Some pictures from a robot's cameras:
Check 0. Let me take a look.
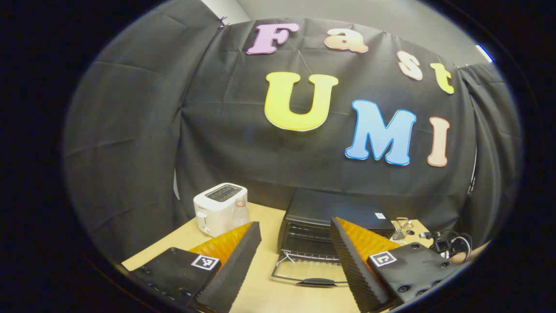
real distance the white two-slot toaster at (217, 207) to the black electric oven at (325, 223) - 13 inches
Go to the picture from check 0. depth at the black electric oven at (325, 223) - 14 inches
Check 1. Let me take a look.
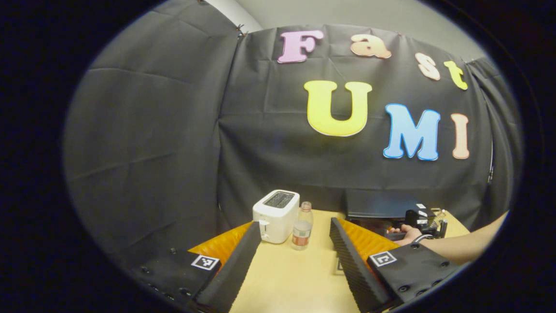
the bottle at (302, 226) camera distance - 18 inches
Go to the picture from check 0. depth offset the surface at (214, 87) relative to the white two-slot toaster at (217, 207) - 11 inches
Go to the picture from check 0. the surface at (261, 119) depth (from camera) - 28 inches
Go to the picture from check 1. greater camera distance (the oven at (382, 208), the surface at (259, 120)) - the surface at (259, 120)
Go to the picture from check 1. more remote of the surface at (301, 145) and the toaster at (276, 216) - the surface at (301, 145)
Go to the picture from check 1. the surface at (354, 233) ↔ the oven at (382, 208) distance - 17 inches
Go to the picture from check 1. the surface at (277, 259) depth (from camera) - 17 inches
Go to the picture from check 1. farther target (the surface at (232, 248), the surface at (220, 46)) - the surface at (220, 46)
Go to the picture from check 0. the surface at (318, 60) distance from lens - 25 inches
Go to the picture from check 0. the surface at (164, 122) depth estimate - 25 inches
